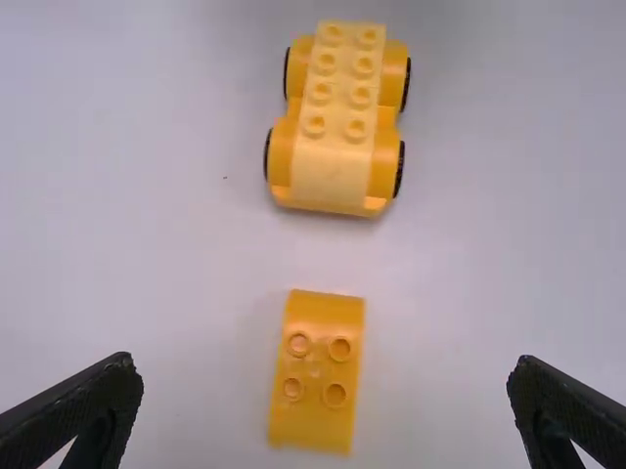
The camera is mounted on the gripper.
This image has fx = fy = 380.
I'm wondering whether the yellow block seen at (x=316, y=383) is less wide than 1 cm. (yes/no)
no
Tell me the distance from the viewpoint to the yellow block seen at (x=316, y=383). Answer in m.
0.141 m
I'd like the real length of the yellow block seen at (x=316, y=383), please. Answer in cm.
5.8 cm
